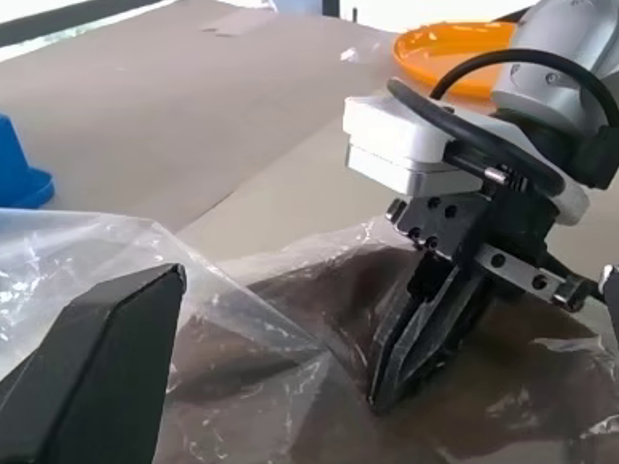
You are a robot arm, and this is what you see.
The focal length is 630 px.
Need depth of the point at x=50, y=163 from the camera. 45.7 centimeters
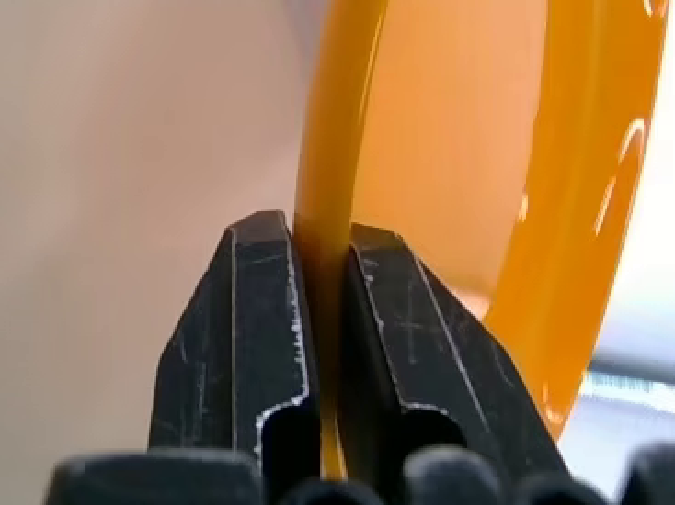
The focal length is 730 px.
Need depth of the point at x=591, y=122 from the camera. 23.4 centimeters
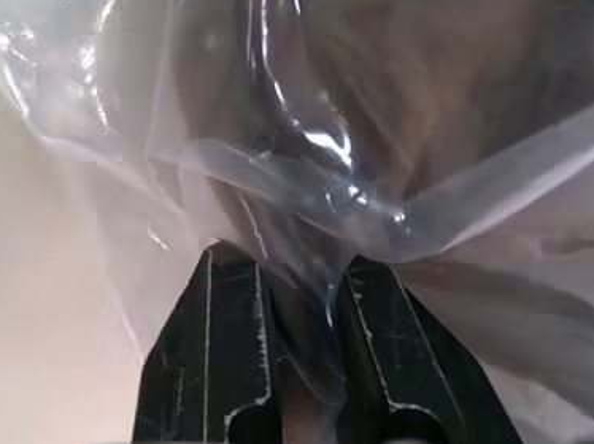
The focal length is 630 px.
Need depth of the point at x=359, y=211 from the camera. 9.4 centimeters
